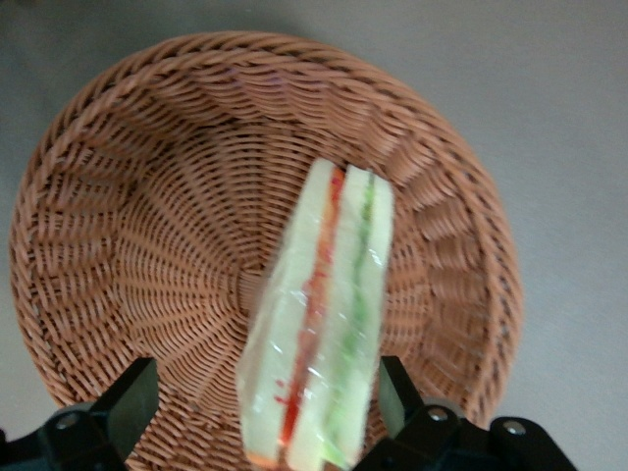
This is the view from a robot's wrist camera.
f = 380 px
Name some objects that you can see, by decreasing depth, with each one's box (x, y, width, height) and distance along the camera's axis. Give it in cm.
1. brown wicker basket: [10, 32, 512, 438]; 25.1 cm
2. wrapped sandwich: [236, 159, 157, 312]; 14.9 cm

